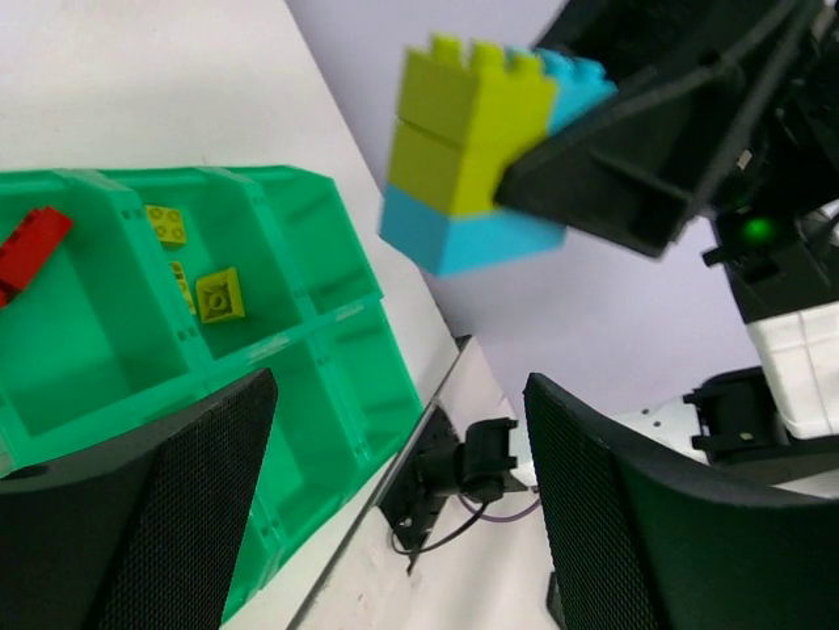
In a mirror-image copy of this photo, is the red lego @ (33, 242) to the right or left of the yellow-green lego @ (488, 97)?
right

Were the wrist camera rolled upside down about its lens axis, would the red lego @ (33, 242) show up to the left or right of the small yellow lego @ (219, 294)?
right

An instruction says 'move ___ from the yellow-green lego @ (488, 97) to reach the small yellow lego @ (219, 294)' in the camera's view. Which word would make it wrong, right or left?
right

